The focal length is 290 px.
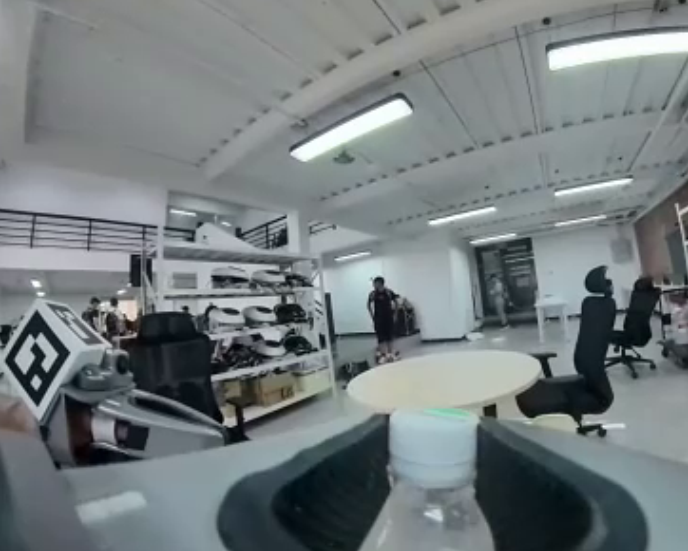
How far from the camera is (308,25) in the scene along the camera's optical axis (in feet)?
4.695

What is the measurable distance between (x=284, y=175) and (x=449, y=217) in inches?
98.30

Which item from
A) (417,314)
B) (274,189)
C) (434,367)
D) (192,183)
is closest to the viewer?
(434,367)

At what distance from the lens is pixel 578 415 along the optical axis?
3.161 ft

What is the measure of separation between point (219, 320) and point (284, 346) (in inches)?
32.03

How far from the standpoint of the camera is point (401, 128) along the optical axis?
2.529 m

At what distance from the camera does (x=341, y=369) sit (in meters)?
4.310

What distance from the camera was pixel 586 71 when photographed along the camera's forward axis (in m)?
1.413

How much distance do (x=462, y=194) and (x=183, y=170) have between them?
12.260 feet

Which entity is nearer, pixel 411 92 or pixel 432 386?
pixel 432 386

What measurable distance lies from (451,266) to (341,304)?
8.426 feet

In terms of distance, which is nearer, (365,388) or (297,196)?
(365,388)

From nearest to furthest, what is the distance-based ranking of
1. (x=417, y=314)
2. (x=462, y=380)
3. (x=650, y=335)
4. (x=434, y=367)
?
(x=462, y=380) → (x=434, y=367) → (x=650, y=335) → (x=417, y=314)

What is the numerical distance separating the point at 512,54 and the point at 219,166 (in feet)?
8.830

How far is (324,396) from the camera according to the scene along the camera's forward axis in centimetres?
345.4

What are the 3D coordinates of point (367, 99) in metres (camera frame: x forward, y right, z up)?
(2.121, 0.124, 1.405)

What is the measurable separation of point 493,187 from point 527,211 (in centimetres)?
105.8

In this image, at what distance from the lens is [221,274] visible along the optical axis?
2772 millimetres

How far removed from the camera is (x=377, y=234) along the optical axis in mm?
4965

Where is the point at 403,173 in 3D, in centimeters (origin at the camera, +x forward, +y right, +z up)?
(338.5, 69.4, 126.4)

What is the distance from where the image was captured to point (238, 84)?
6.259 ft

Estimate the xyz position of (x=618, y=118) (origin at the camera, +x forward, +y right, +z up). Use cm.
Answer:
(178.4, 259.6, 166.2)

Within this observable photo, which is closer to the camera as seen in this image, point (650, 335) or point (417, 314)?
point (650, 335)
